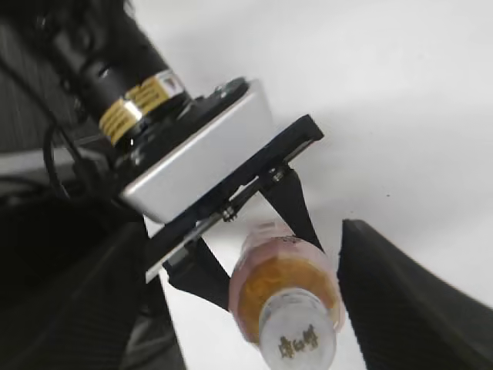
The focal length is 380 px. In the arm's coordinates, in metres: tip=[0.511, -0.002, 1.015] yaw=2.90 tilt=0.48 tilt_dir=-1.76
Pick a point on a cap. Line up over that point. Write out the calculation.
Cap: pixel (299, 337)
Spot straight below the gripper: (247, 210)
Error right in the picture ≈ 0.019 m
Error up in the picture ≈ -0.036 m
Picture right, in the arm's axes = (cos(yaw), sin(yaw)) = (cos(2.90), sin(2.90)) = (-0.971, 0.239)
Picture up, in the arm's axes = (-sin(yaw), cos(yaw)) = (-0.239, -0.971)
Move = error right × picture right + error up × picture up = 0.019 × (-0.971, 0.239) + (-0.036) × (-0.239, -0.971) = (-0.010, 0.039) m
Target = tip + move = (0.511, -0.002) + (-0.010, 0.039) = (0.501, 0.037) m
Length of the move = √((-0.010)² + 0.039²) = 0.040 m
Already lined up (within 0.02 m)? 0.040 ≥ 0.02, so no
